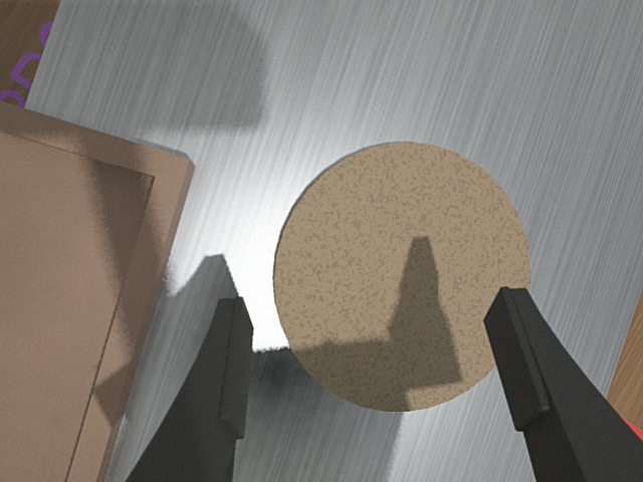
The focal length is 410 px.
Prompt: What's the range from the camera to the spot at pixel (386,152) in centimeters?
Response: 14.9 centimetres.

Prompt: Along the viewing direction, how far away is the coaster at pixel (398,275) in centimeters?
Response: 15.2 centimetres.

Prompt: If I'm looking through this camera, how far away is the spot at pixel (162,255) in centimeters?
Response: 12.6 centimetres.

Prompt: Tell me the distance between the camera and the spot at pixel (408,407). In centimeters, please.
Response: 15.6 centimetres.

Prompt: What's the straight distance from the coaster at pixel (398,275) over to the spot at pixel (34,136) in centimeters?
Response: 12.2 centimetres.

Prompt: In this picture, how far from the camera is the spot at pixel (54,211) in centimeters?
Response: 13.1 centimetres.

